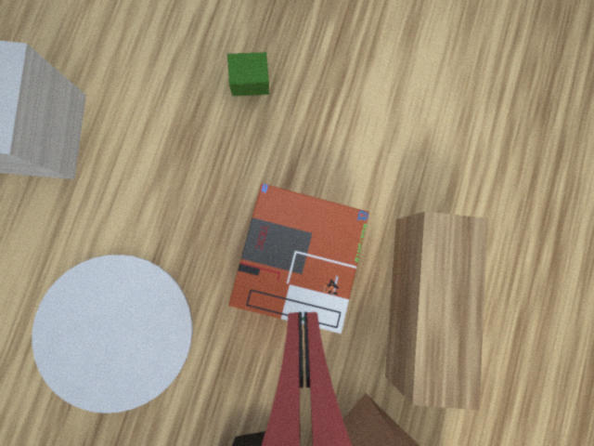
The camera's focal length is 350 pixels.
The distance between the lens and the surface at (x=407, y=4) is 281 mm.
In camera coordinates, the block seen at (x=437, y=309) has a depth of 210 mm.
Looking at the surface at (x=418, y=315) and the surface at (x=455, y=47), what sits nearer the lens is the surface at (x=418, y=315).
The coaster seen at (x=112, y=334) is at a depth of 238 mm.
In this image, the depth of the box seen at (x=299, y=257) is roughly 212 mm.
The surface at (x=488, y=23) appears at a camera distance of 285 mm.
